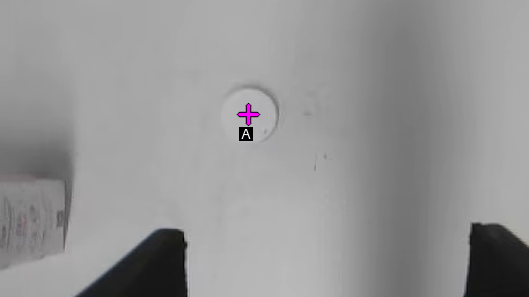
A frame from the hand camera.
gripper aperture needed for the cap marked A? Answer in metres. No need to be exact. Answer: approximately 0.04 m
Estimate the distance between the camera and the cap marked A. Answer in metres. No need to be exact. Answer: approximately 0.39 m
